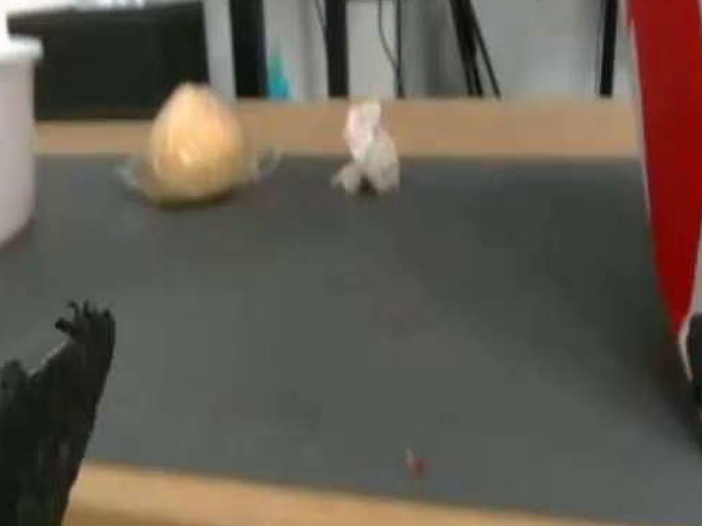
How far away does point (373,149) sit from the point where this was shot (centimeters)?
It's roughly 51.8 centimeters from the lens.

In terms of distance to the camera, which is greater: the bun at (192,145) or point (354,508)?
The bun at (192,145).

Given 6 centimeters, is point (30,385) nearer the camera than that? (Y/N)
N

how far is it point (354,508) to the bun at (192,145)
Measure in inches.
I get 12.4 inches.

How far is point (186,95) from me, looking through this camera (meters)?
0.525 meters or so.

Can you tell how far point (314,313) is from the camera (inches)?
Depth: 14.9 inches.

